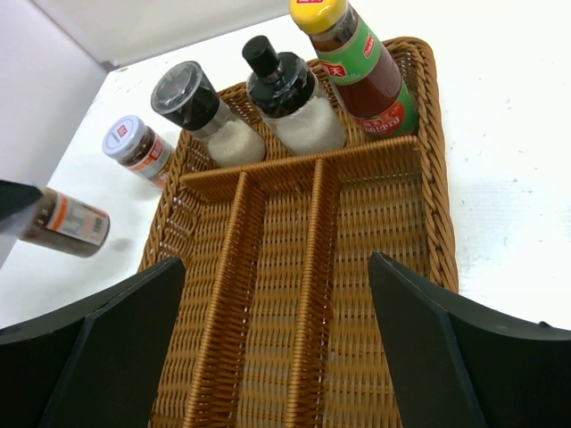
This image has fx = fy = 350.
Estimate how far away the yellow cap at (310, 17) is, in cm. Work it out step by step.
True size: about 2.8 cm
Edge pixels: (292, 17), (341, 17)
Apparent size = 341 - 292 = 49 px
Distance from the camera = focal length * true size / apparent size = 350 * 2.8 / 49 = 20.0 cm
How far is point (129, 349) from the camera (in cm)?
9.9
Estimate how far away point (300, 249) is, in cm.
34.7
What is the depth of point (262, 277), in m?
0.352
